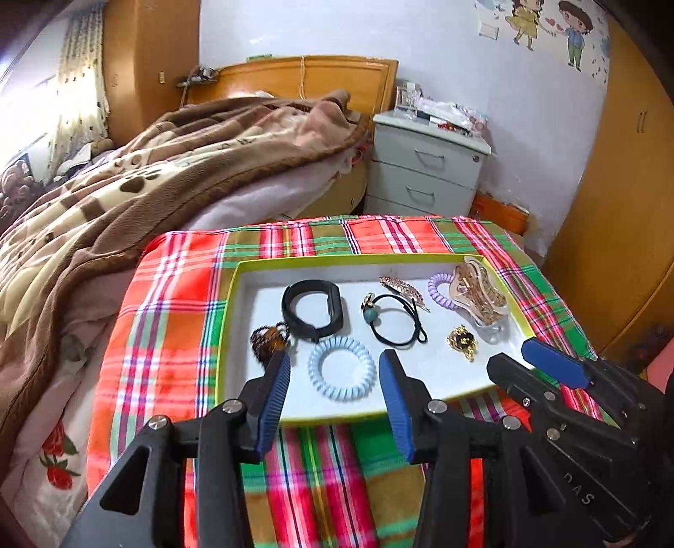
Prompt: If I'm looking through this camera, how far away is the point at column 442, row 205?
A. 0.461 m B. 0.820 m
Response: B.

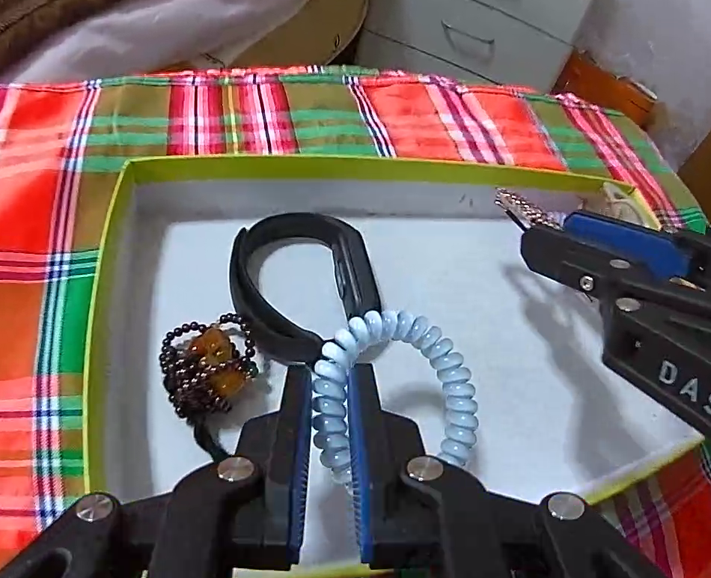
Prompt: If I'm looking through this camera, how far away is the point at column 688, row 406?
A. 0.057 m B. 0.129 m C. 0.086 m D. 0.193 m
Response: C.

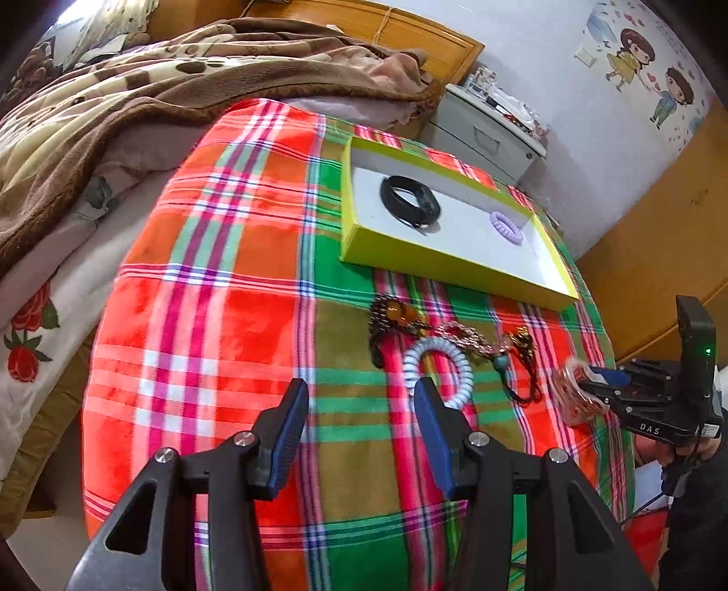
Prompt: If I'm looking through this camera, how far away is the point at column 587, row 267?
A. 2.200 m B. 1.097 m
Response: B.

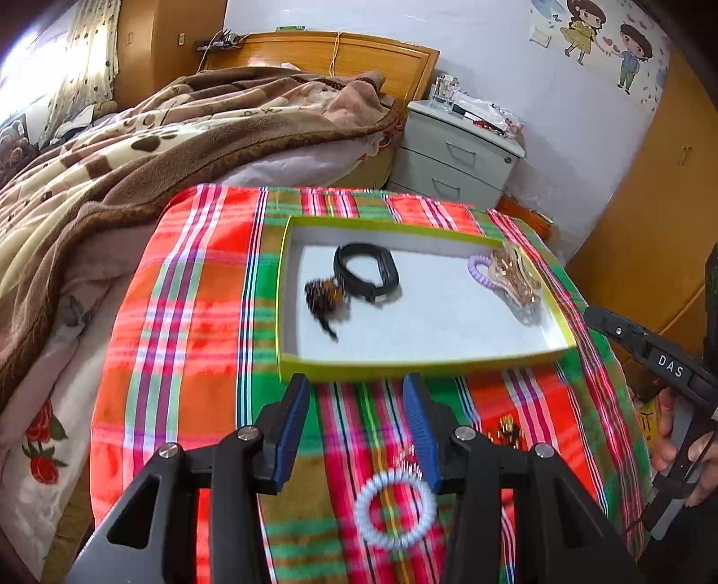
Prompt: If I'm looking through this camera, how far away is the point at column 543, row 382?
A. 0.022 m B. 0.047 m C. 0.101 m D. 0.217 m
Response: D.

